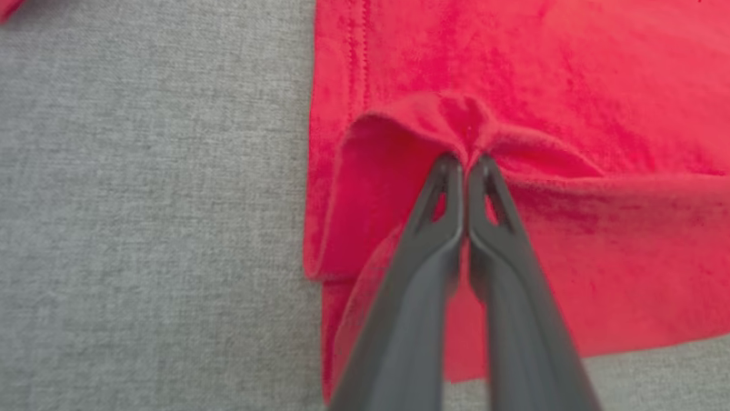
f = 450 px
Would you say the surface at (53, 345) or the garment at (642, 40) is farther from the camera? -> the garment at (642, 40)
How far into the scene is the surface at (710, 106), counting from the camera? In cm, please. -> 16.9 centimetres
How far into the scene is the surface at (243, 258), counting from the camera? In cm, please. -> 14.0 centimetres
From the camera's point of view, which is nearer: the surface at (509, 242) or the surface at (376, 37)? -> the surface at (509, 242)
